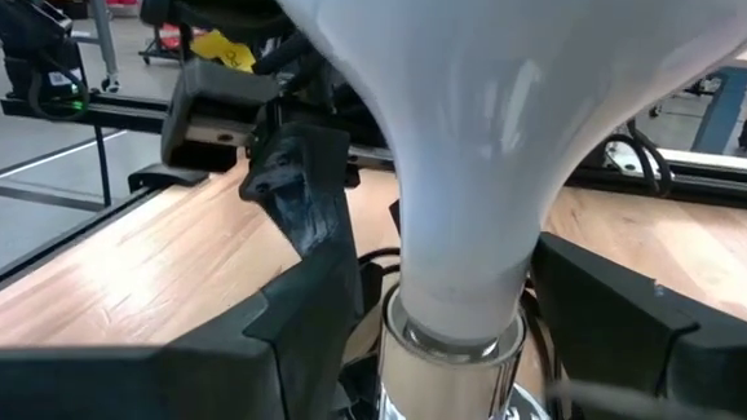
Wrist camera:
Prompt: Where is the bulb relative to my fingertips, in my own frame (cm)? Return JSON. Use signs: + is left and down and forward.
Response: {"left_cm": -0.3, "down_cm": -5.3, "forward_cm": -3.4}

